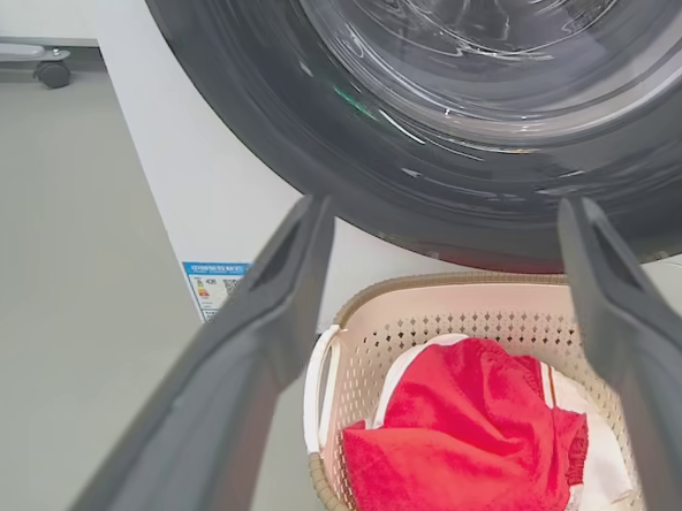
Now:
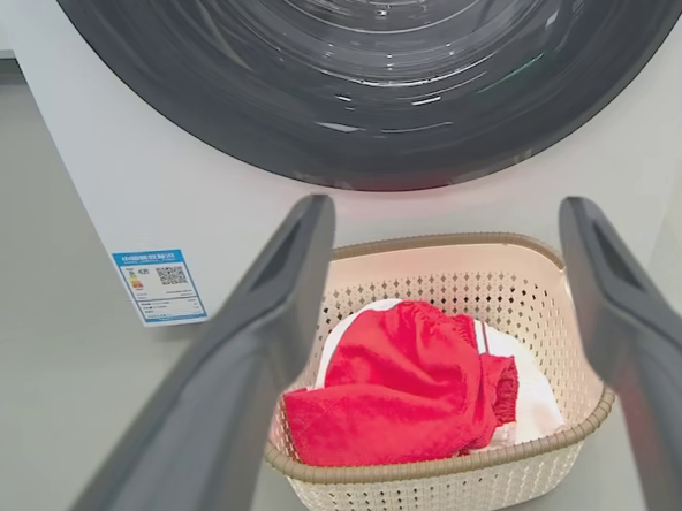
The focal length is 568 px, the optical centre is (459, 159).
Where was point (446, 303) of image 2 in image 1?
[512, 341]
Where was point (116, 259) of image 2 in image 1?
[186, 267]
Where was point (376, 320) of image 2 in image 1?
[440, 356]
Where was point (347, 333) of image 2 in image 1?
[410, 367]
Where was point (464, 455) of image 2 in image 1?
out of view
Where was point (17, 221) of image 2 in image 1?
[91, 210]
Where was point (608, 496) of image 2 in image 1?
out of view
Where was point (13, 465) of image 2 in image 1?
[70, 464]
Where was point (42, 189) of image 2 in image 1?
[116, 179]
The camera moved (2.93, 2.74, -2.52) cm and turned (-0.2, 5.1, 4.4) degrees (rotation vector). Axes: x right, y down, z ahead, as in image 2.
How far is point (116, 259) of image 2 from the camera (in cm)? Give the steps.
In image 1: (186, 267)
Lens distortion: small
Without the rotation = (186, 267) rotated by (0.2, -5.1, -4.4) degrees = (131, 294)
Parallax in y = 294 - 259 = 35 px
Pixels from centre = 294 - 159 = 135 px
Depth = (focal length * move down - pixels from centre * move ahead) / parallax = (568 * 2.74 - 135 * (-2.52)) / 35 = (1556.32 - (-340.2)) / 35 = 1896.52 / 35 = 54.2 cm
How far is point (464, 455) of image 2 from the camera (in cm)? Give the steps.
In image 1: out of view, so can't triangulate
Depth by eye: about 38.8 cm
